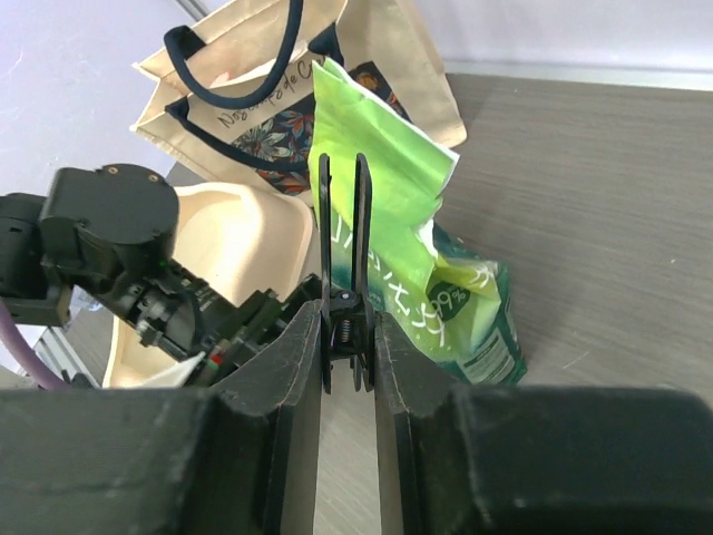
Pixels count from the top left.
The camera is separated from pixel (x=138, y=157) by 942 mm.
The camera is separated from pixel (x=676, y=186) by 424 mm.
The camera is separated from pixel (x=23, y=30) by 749 mm.
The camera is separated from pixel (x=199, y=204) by 630 mm.
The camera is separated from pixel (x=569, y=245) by 454 mm.
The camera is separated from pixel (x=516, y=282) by 466 mm.
